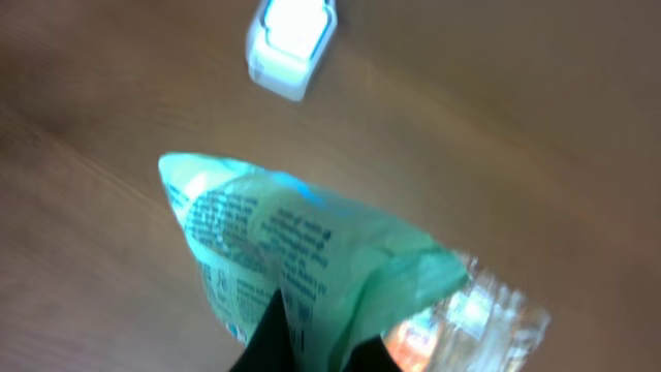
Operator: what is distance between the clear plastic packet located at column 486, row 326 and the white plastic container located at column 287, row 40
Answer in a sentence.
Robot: I get 17.3 inches.
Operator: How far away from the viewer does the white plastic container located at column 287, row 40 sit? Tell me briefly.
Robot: 17.3 inches or so.
